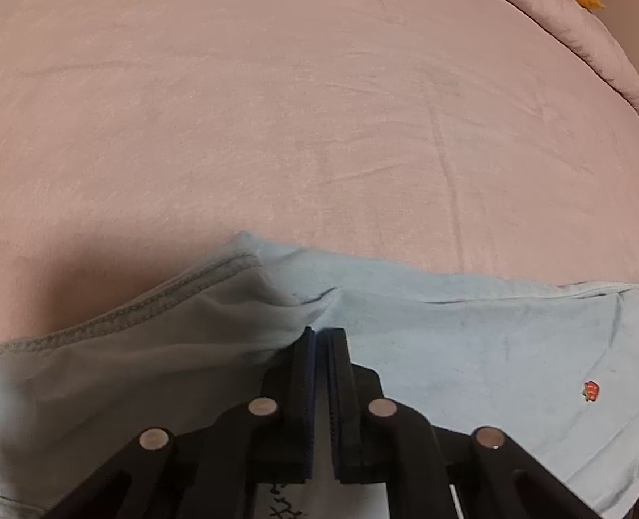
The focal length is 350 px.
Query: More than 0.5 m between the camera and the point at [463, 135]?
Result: no
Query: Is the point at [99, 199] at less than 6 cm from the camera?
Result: no
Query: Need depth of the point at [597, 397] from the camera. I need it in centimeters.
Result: 16.4 cm
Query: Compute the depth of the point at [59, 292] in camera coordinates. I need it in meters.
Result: 0.089 m
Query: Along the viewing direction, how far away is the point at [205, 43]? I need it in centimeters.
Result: 14.1 cm
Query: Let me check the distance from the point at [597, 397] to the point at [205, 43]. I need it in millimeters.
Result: 315 mm
